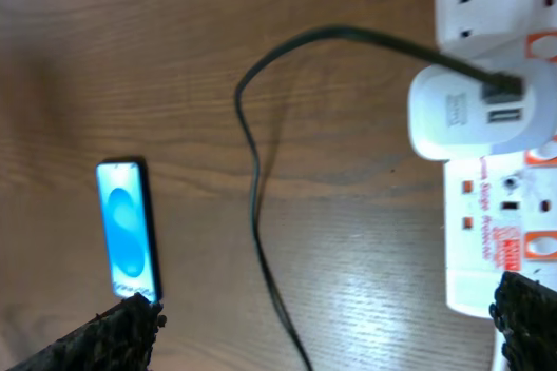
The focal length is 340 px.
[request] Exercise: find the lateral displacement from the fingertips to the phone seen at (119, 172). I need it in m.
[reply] left: 0.205
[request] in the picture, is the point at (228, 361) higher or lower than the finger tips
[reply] lower
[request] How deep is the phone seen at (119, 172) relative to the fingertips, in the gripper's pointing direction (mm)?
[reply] 265
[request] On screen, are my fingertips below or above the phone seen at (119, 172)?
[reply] below
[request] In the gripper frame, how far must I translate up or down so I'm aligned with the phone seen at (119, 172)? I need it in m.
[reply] down: 0.065
